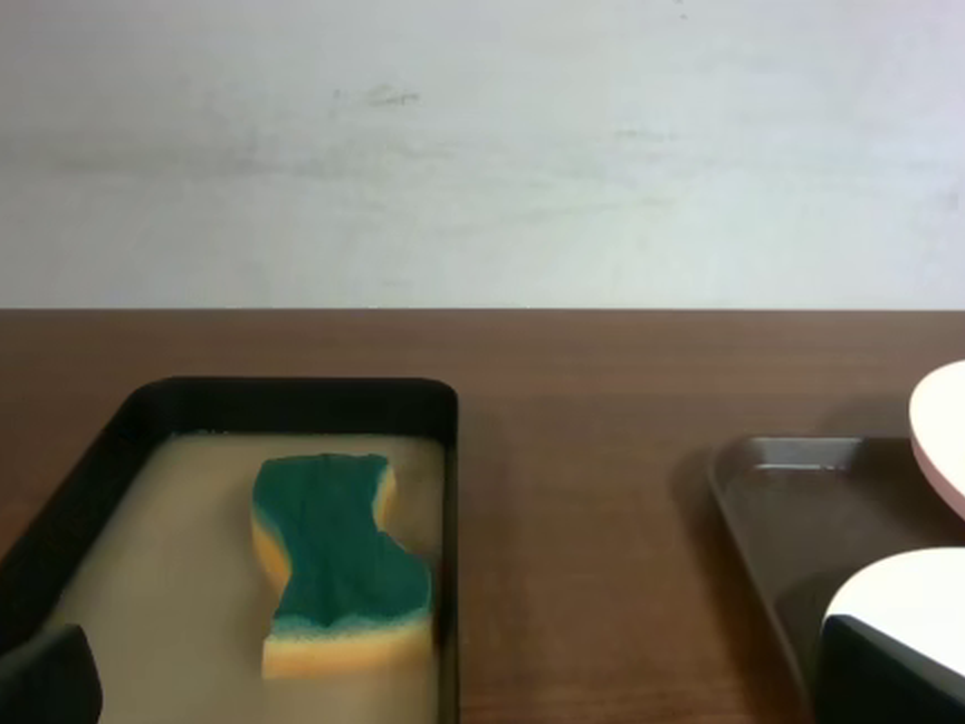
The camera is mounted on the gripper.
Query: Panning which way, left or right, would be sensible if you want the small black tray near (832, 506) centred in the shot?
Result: Right.
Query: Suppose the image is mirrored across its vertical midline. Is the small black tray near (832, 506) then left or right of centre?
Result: Left.
